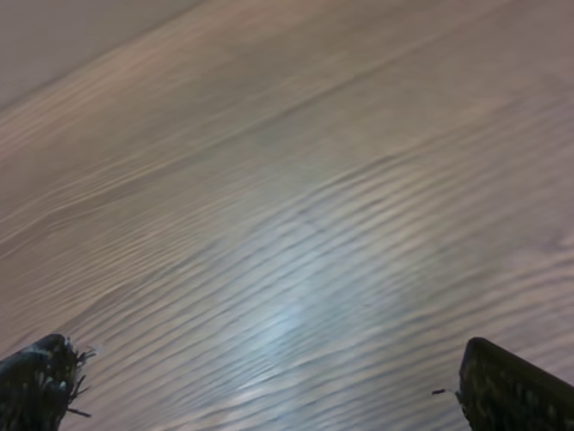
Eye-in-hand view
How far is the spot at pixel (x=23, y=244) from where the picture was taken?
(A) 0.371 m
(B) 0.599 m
A
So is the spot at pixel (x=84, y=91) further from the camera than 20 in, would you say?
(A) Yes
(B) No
B
